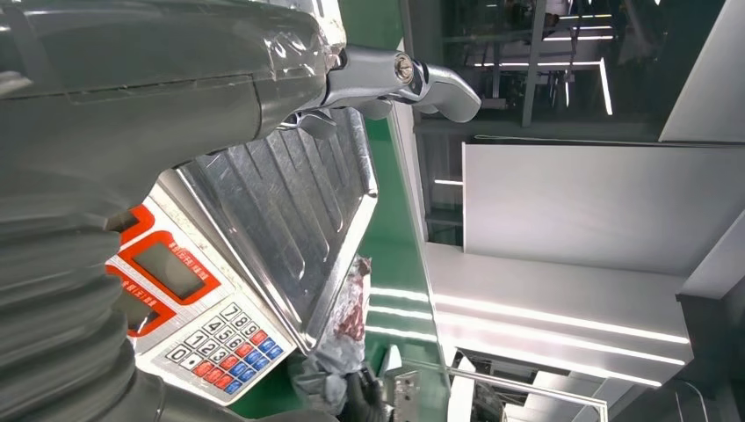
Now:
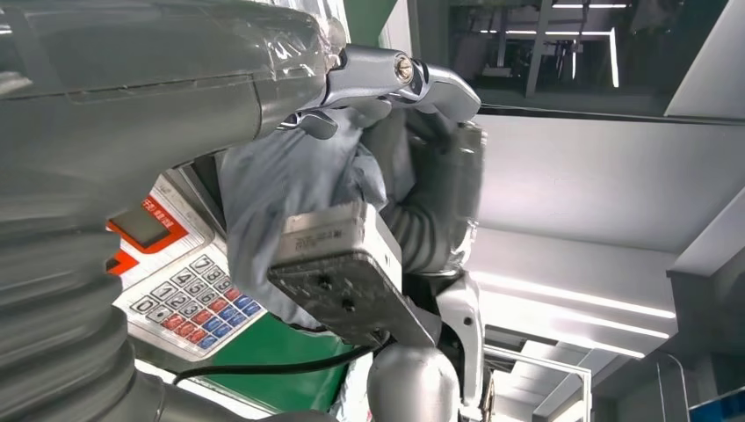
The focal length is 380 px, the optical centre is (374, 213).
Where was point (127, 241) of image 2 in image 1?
[166, 293]
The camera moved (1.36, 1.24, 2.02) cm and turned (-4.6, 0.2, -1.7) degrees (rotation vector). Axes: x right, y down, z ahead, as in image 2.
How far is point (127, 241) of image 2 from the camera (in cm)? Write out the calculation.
Same point in image 1: (166, 293)
Lens distortion: small
Corrected for the turn = (166, 293) rotated by (4.6, -0.2, 1.7) degrees = (165, 256)
Shift in x = 165 - 127 = 38 px
Pixels from centre = 165 - 374 = -209 px
Depth = (focal length * move right - pixels from centre * move ahead) / shift = (380 * 1.36 - (-209) * 2.02) / 38 = (516.8 - (-422.18)) / 38 = 938.98 / 38 = 24.7 cm
